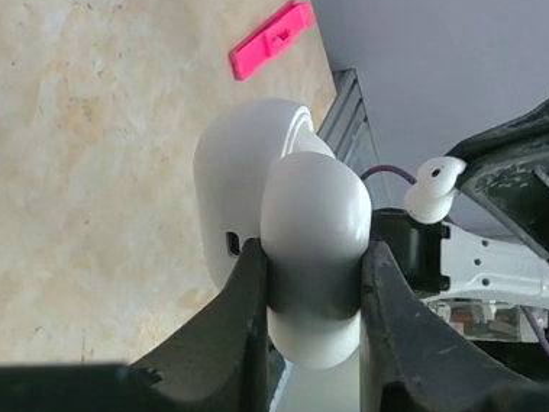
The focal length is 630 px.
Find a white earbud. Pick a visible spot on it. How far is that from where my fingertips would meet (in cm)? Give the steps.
Where the fingertips would meet: at (321, 257), depth: about 14.9 cm
White earbud: at (432, 193), depth: about 21.7 cm
Forward = object depth - fingertip depth = 21.7 - 14.9 = 6.8 cm
Right of the fingertips: about 3.8 cm
Down from the fingertips: about -1.3 cm
Distance = sqrt(forward^2 + right^2 + down^2) = sqrt(6.8^2 + 3.8^2 + (-1.3)^2) = 7.9 cm
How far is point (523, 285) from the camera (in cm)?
56.6
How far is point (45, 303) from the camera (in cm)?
34.6
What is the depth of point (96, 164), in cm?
38.7
